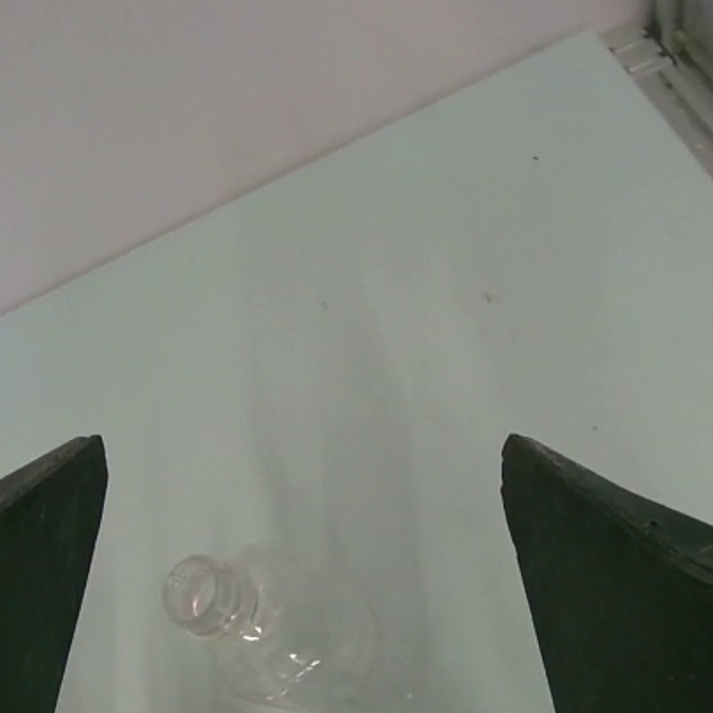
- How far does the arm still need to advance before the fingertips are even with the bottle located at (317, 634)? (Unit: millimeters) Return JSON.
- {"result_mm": 66}
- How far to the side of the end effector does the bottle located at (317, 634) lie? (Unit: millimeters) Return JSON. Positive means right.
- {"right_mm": 8}
